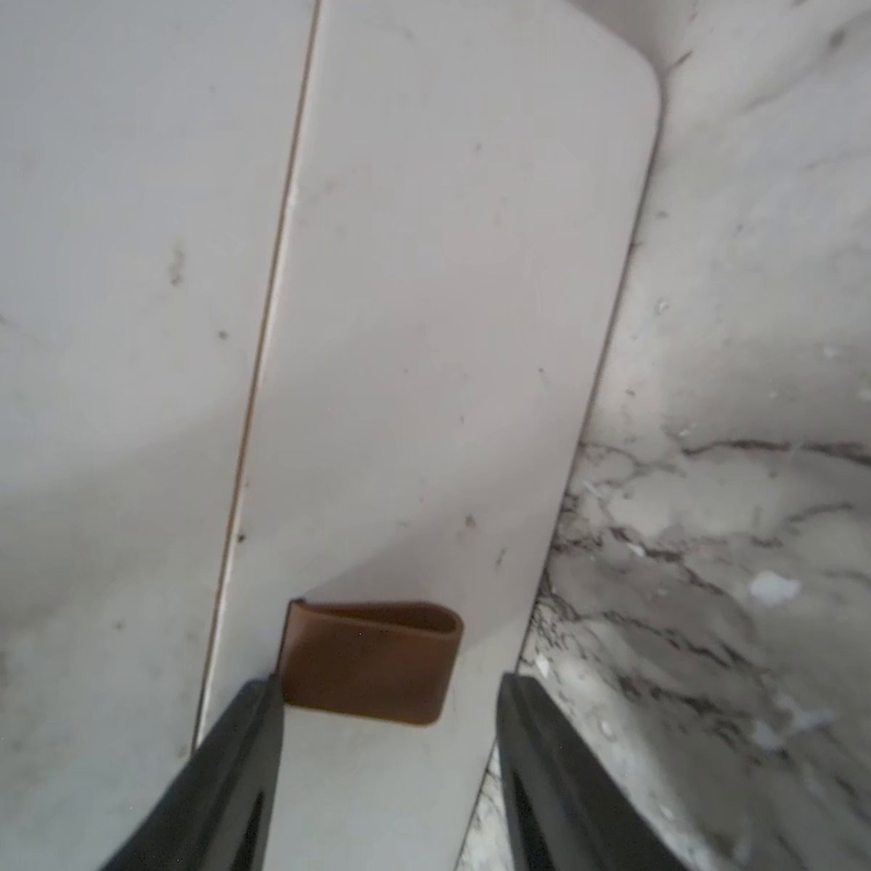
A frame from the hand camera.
**If you measured the brown handle seen at x=369, y=655 with a tape, what would you get along its longest side? No need to be exact.**
35 millimeters

**distance from camera to the brown handle seen at x=369, y=655? No need to be exact.**
96 millimeters

